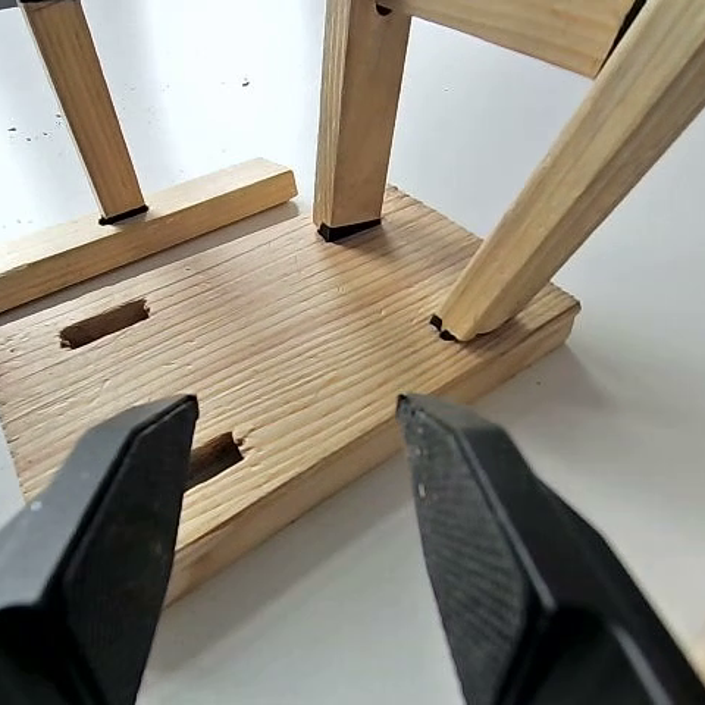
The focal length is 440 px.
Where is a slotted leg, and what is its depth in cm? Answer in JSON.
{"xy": [58, 22], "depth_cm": 18.5}
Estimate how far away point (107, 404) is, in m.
0.16
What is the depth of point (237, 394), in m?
0.17
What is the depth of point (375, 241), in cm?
22.4
